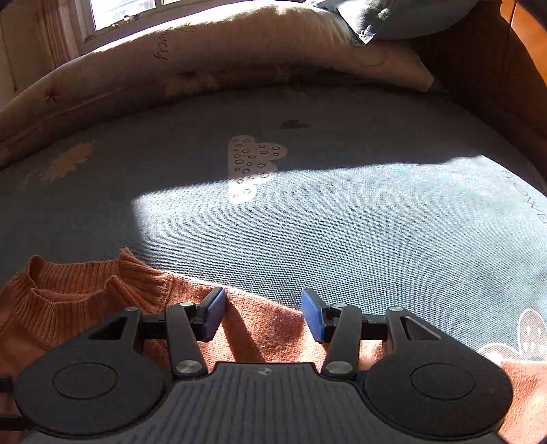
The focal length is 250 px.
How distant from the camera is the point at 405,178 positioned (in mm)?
234

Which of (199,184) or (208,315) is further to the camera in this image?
(199,184)

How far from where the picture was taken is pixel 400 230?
0.619ft

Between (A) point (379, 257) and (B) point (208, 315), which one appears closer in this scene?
(B) point (208, 315)

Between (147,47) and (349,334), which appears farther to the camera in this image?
(147,47)

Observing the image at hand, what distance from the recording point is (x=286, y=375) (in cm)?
5.6

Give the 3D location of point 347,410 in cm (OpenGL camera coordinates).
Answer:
(1.7, -3.7, -4.2)

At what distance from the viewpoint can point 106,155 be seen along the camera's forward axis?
350 mm

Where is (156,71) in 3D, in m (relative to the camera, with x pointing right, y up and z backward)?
(-0.226, 0.344, -0.421)

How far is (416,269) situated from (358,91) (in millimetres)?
433

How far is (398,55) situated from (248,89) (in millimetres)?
338

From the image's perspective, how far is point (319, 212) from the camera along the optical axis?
0.686ft

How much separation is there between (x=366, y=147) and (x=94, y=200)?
341mm

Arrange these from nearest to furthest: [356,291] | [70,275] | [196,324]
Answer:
[196,324] → [356,291] → [70,275]

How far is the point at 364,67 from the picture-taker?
406mm

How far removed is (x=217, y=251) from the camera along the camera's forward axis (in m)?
0.190

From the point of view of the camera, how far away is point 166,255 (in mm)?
192

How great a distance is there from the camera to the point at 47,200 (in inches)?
11.25

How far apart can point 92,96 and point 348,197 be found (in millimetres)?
610

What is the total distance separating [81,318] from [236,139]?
0.885ft

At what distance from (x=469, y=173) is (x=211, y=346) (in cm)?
33.7

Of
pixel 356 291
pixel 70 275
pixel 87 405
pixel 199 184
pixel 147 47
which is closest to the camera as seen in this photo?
pixel 87 405

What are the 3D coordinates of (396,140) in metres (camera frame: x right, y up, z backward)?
(0.176, 0.126, -0.292)
